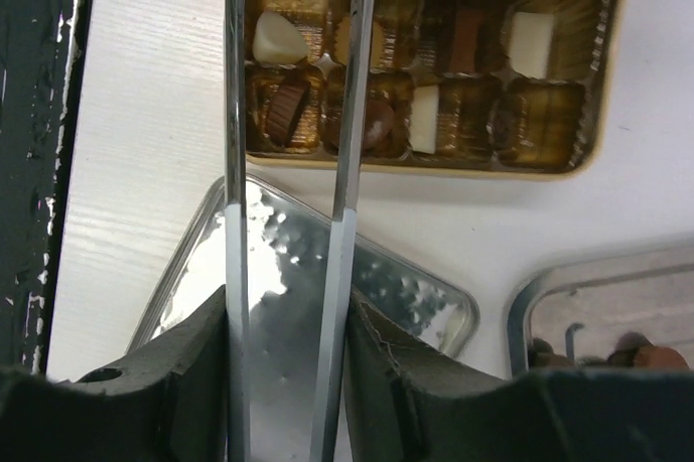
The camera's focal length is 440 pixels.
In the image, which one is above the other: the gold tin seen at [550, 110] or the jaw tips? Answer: the gold tin seen at [550, 110]
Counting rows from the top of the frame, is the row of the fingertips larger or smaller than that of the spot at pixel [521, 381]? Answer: smaller
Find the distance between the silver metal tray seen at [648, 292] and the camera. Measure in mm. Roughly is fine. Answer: 271
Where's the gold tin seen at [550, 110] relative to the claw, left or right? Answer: right
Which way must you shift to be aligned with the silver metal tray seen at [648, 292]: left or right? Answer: right
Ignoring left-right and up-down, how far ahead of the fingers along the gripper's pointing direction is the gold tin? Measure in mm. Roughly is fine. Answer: 109
